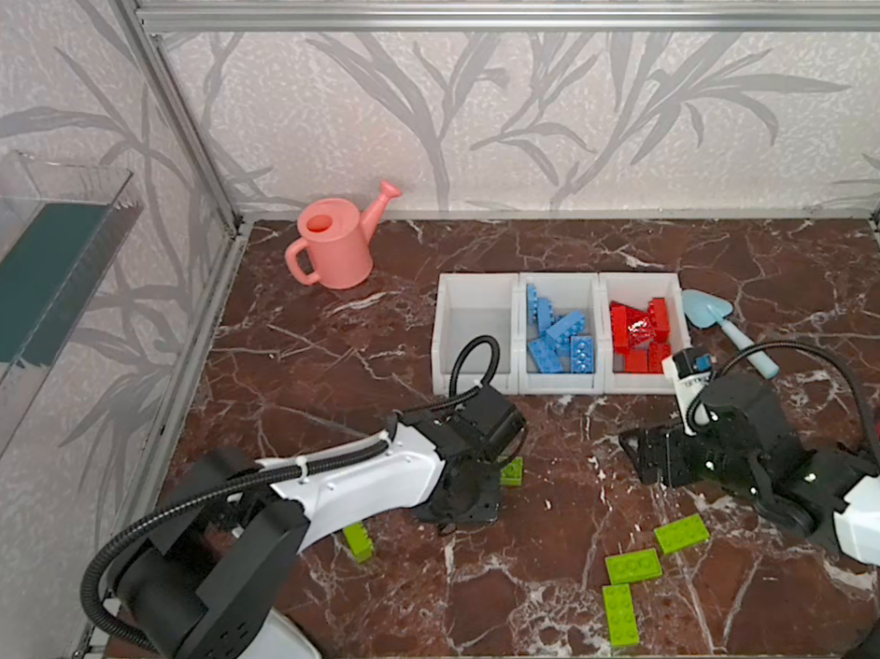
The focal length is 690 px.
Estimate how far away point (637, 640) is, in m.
0.783
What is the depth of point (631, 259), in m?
1.168
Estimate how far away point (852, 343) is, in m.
1.060
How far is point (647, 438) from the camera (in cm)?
74.7
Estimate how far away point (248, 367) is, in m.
1.041
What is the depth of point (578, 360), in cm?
99.9
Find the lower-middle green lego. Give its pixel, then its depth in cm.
(631, 566), 83.9 cm
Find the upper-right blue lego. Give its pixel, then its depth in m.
(579, 353), 0.999 m
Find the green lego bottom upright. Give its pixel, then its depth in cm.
(624, 623), 79.3 cm
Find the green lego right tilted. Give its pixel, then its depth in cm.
(680, 534), 86.8 cm
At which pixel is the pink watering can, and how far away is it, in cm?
(333, 249), 106.7 cm
